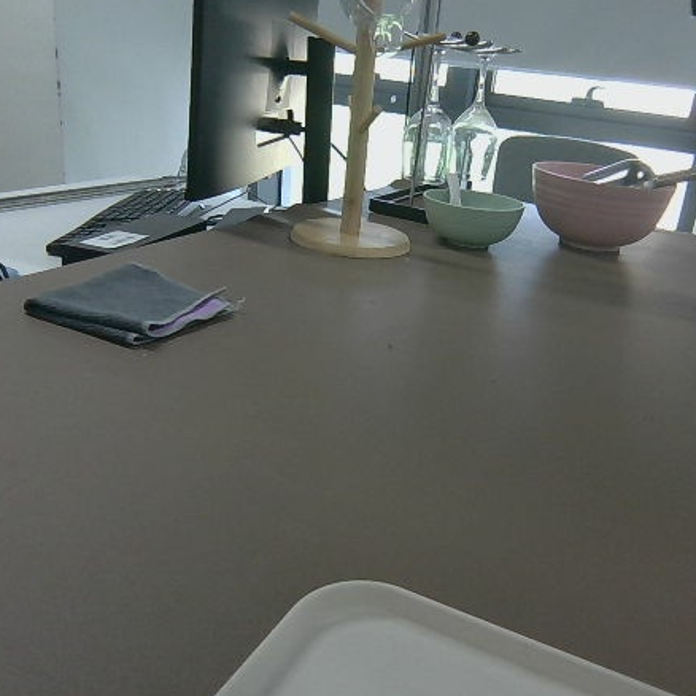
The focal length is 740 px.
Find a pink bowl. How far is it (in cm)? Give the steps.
Pixel: (593, 216)
Opposite edges: (534, 191), (655, 225)
Span in the image = √((655 - 534)² + (225 - 191)²) = 126 px
Physical span ≈ 16.5 cm
Depth = focal length × physical span / span in the image = 740 × 16.5 / 126 = 96.9 cm
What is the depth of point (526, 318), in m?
0.72
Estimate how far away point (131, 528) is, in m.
0.36
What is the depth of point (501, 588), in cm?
34.7
